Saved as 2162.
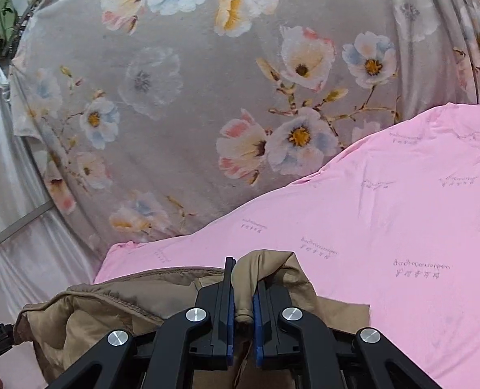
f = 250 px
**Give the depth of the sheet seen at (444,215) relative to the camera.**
Its depth is about 33.4 centimetres.

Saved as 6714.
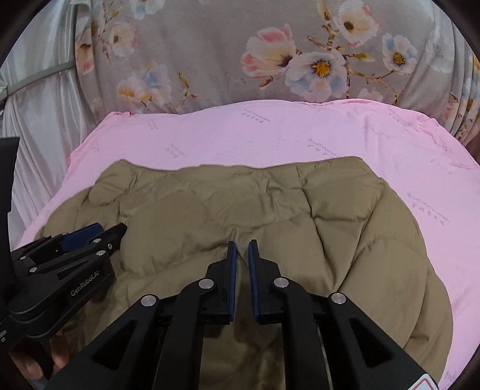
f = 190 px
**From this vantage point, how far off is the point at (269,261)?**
The depth is 9.5 centimetres.

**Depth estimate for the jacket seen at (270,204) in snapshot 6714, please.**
Close to 16.0 centimetres.

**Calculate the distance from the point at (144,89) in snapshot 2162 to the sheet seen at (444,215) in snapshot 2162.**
Just about 78.8 centimetres.

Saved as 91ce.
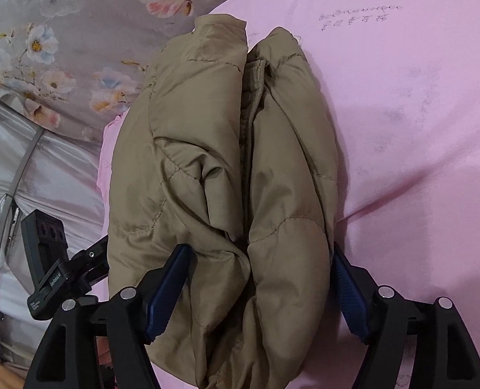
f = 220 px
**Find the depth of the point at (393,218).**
It's roughly 8.7 centimetres from the lens.

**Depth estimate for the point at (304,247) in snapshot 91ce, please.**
The camera is 9.0 centimetres from the point at (304,247) in snapshot 91ce.

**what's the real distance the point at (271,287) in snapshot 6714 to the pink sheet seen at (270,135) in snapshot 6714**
My estimate is 38.2 centimetres.

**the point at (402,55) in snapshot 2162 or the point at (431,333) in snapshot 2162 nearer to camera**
That would be the point at (431,333) in snapshot 2162.

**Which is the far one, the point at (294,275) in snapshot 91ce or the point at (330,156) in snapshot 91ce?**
The point at (330,156) in snapshot 91ce is the farther one.

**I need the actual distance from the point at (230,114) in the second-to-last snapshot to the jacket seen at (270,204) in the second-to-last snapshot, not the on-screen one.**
About 43.6 centimetres, straight-line.

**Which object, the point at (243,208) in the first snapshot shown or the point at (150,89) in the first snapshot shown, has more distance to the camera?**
Looks like the point at (243,208) in the first snapshot shown.

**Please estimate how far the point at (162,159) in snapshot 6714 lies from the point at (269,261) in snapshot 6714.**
Roughly 39.0 centimetres.

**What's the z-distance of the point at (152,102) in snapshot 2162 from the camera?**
Approximately 67.3 centimetres.

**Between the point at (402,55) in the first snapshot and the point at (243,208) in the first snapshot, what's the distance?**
69.2 centimetres

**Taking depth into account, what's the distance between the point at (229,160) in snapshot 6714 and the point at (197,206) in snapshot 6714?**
The distance is about 21.1 centimetres.

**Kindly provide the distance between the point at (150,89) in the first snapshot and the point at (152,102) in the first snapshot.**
Roughly 4.2 centimetres in a straight line.

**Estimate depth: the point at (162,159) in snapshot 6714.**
40.4 centimetres from the camera.

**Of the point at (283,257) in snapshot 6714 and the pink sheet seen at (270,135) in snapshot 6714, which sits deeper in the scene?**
The pink sheet seen at (270,135) in snapshot 6714 is farther.

